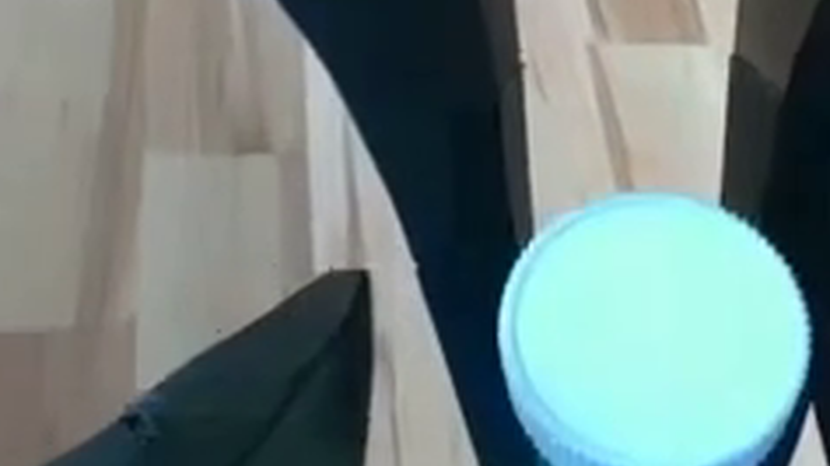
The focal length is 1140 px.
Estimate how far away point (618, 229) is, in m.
0.098
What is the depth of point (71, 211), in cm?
28.8
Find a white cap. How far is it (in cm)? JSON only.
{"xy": [653, 303], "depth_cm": 9.5}
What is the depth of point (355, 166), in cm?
31.5
